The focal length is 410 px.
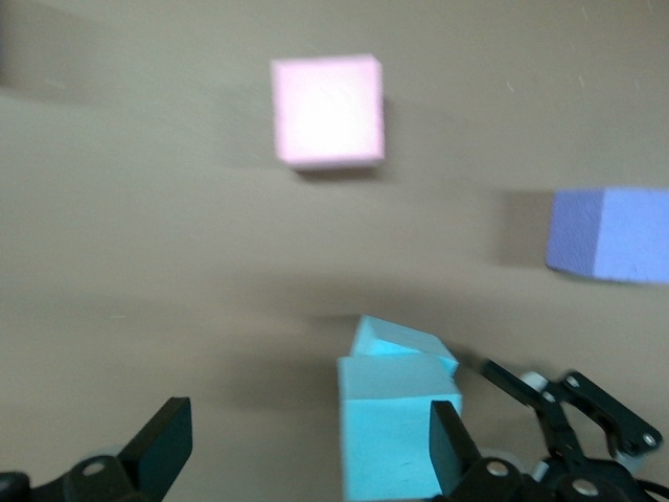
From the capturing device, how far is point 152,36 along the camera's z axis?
29.5cm

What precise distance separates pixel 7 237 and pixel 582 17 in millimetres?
465

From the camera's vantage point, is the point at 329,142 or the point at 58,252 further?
the point at 58,252

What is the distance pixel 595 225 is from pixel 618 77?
128 millimetres

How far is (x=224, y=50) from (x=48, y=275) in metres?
0.221

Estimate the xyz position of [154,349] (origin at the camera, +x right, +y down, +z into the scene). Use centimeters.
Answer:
(-14.7, 7.6, 32.4)

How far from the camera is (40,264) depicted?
0.314 metres

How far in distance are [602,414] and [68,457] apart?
1.333ft

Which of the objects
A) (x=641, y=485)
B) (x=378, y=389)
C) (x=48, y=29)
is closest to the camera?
(x=378, y=389)

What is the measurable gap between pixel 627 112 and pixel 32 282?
1.564 ft

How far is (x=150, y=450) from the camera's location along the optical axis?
117 millimetres

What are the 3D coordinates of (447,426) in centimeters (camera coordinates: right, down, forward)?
(3.5, 5.4, 12.8)

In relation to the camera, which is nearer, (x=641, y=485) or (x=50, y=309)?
(x=641, y=485)

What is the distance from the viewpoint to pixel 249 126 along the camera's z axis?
0.303m

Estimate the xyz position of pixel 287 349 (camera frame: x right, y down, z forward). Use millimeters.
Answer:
(-40, 76, 325)

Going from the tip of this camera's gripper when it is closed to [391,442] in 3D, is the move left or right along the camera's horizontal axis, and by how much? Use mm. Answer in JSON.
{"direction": "right", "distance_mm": 39}

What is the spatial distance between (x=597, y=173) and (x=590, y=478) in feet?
0.912

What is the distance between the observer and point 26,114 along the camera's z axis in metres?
0.300

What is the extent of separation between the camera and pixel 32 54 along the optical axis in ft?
0.969

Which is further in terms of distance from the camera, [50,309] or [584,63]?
[50,309]

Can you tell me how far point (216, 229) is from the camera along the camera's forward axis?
312 mm

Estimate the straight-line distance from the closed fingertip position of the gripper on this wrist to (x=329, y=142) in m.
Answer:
0.156

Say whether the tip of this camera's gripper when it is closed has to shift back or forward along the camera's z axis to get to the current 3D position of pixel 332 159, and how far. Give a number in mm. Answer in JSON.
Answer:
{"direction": "forward", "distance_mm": 90}

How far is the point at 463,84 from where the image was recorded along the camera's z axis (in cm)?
30.0

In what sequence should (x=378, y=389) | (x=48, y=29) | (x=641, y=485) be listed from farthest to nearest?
(x=48, y=29), (x=641, y=485), (x=378, y=389)

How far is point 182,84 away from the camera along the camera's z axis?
29.9 cm

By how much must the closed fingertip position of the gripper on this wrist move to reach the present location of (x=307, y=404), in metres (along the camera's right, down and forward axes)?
(-0.014, 0.059, 0.167)
